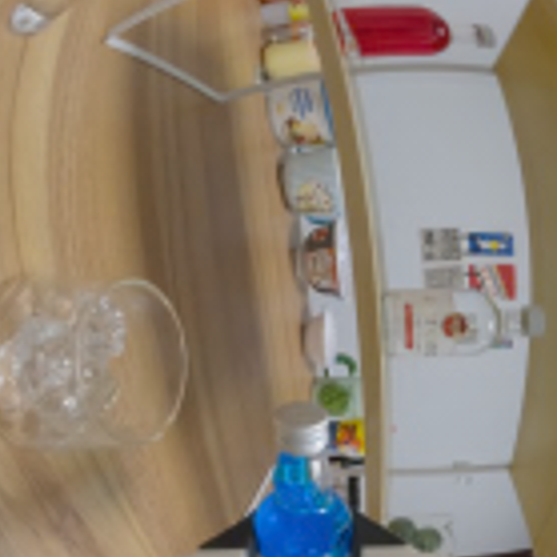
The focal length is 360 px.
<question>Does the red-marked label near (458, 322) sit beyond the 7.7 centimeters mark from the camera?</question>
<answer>yep</answer>
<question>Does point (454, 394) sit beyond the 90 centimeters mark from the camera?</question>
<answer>yep</answer>
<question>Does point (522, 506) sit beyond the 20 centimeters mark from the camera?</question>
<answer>yep</answer>
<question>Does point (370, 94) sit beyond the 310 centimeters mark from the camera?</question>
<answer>nope</answer>
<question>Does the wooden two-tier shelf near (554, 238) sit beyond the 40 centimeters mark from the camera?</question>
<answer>nope</answer>
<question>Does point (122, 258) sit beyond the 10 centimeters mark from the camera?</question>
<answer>yep</answer>
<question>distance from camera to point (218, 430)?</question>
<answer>30.8 centimeters</answer>
